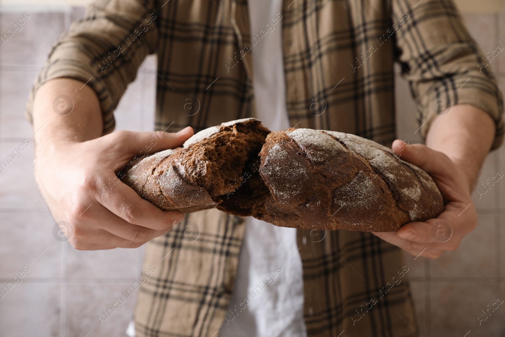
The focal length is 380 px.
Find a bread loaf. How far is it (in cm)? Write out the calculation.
Position in the image: (290, 179)
Edges: (126, 171), (439, 191)
Size in pixels = √((439 − 126)² + (191 − 171)²) = 314 px
True size ≈ 28.0 cm
Depth = focal length × true size / size in pixels = 380 × 28.0 / 314 = 33.9 cm
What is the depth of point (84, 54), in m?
0.464
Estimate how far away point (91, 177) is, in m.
0.327
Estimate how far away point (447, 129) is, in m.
0.485
